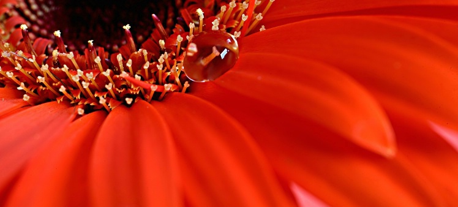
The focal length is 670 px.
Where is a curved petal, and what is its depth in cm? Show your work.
Position in the image: (313, 97)
Edges: (237, 62), (392, 131)
Size in the image = √((392 − 237)² + (131 − 62)²) = 170 px
Physical size ≈ 1.1 cm
Depth = focal length × physical size / size in the image = 670 × 1.1 / 170 = 4.3 cm
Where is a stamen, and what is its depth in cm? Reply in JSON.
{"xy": [27, 40], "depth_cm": 6.0}
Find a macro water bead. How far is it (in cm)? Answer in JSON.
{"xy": [210, 56], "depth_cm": 4.8}
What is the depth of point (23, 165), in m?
0.05
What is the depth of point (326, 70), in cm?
4.7
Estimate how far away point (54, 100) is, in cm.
5.5
